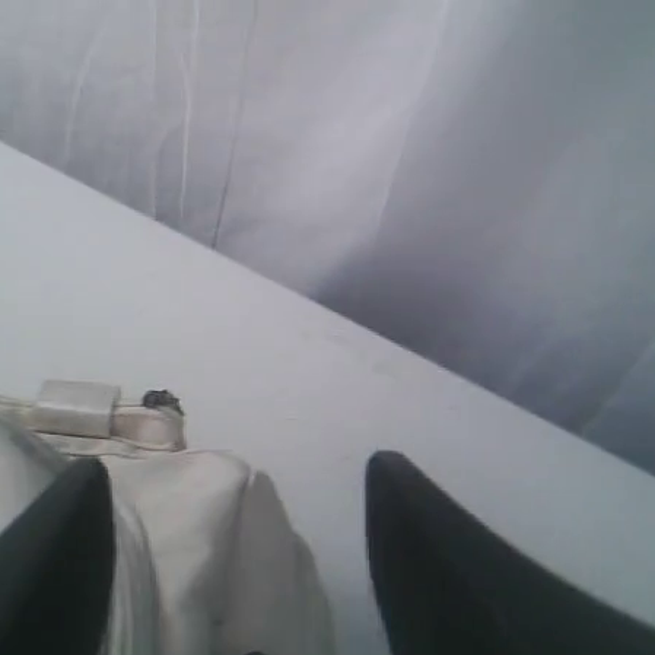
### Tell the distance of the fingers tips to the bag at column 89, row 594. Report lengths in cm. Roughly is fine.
3 cm

